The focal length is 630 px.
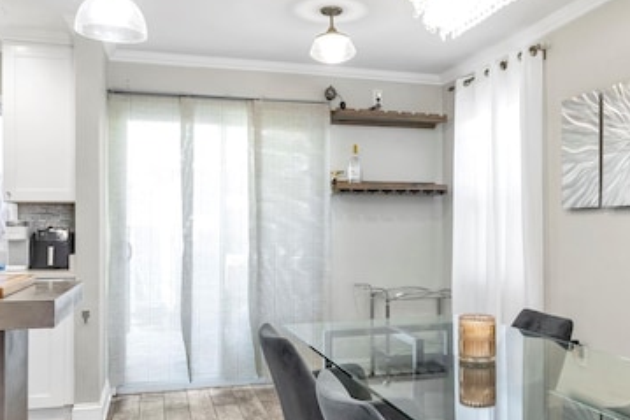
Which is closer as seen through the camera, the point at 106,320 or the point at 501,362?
the point at 501,362

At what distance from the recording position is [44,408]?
394 centimetres

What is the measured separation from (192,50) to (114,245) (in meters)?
1.51

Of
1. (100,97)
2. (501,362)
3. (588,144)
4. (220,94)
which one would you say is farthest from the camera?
(220,94)

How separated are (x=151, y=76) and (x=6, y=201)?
4.44ft

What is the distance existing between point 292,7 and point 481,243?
2.00m

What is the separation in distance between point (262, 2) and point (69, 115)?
1.53 m

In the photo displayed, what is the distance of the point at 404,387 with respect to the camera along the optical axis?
1.93 meters

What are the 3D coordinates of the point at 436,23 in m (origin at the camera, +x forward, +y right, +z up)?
(2.48, 0.48, 0.73)

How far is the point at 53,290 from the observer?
8.42ft

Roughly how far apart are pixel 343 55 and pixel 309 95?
5.29 ft

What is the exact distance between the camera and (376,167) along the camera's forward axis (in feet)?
17.0

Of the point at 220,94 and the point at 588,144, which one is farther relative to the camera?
the point at 220,94

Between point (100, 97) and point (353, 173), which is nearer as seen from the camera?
point (100, 97)

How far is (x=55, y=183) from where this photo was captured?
423 centimetres

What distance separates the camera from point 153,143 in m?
4.73

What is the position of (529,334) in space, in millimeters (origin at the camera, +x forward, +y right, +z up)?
(2753, 969, -563)

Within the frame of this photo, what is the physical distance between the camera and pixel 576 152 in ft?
11.3

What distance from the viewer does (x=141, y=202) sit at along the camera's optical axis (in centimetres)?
469

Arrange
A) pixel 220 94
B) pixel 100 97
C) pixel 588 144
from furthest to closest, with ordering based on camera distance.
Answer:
pixel 220 94
pixel 100 97
pixel 588 144

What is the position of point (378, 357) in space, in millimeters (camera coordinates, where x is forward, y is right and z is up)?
(2384, 246, -569)

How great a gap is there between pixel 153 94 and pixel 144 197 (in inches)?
30.2

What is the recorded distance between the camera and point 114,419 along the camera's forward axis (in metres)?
4.08
